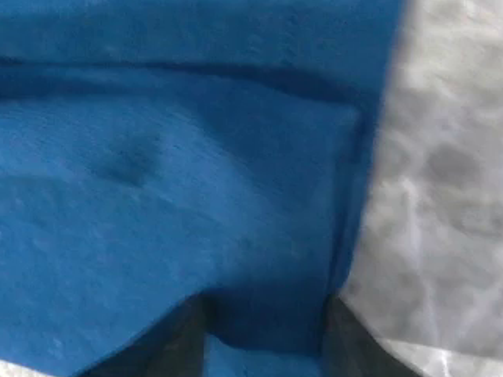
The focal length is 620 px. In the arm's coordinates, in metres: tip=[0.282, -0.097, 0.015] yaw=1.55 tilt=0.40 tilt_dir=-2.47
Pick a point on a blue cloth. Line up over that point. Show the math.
Blue cloth: pixel (75, 93)
Going straight down, the gripper lands at: (263, 310)
Gap right in the image: about -0.038 m
Gap up in the image: about 0.052 m
Image right, in the arm's axes = (cos(yaw), sin(yaw)) = (cos(1.55), sin(1.55)) = (0.021, 1.000)
Image up, in the arm's axes = (-sin(yaw), cos(yaw)) = (-1.000, 0.021)
Move = gap right * image right + gap up * image up = -0.038 * (0.021, 1.000) + 0.052 * (-1.000, 0.021) = (-0.053, -0.037) m
Goal = tip + move = (0.282, -0.097) + (-0.053, -0.037) = (0.229, -0.134) m
Distance to move = sqrt((-0.053)^2 + (-0.037)^2) = 0.065 m
Lined up already (within 0.02 m)? 0.065 >= 0.02, so no
